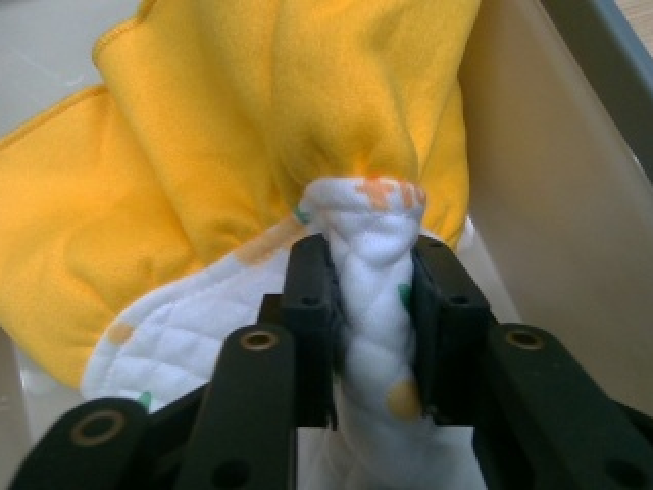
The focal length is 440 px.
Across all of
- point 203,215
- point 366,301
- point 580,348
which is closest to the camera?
point 366,301

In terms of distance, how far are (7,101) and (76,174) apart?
7.8 centimetres

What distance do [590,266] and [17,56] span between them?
23.0 centimetres

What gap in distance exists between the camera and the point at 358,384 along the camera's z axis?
0.08m

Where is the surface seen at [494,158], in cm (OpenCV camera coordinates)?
(5.4, -2.8, 14.2)

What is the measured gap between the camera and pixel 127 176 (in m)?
0.14

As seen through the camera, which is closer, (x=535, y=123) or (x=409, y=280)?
(x=409, y=280)

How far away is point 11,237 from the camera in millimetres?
133

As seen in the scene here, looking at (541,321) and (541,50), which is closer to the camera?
(541,50)

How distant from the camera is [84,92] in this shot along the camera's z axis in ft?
0.45

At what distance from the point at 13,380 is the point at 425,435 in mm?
143

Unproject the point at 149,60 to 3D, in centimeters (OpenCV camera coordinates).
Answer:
(-4.4, -4.6, 11.0)

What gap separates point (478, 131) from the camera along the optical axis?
0.15m

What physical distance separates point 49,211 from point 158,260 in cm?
4.9

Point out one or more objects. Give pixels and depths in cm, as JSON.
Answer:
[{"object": "white quilted cloth", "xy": [368, 307], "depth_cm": 8.4}, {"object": "yellow cloth", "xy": [194, 131], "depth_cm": 11.1}]

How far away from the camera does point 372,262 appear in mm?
85

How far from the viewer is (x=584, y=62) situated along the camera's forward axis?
0.10m

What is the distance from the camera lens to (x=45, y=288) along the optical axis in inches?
5.02
